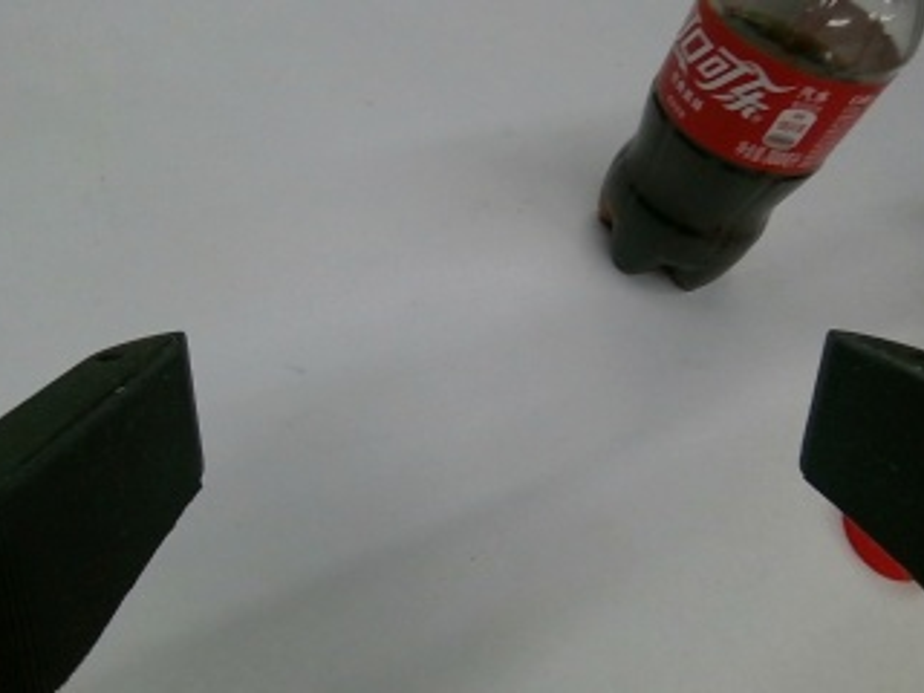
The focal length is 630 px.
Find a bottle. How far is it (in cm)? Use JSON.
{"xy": [781, 64], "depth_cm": 17.0}
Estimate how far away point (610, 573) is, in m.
0.184
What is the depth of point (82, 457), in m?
0.067
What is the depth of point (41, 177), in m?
0.224
